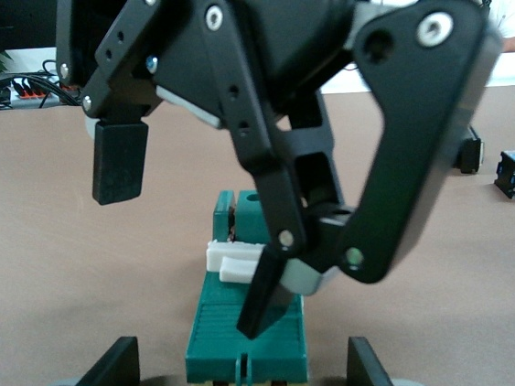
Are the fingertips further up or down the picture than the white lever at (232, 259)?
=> down
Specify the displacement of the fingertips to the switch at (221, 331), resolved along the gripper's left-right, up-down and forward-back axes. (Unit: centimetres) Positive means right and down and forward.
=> (-0.6, -2.5, -3.1)
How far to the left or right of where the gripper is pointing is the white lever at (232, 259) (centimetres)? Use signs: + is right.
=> -0.3
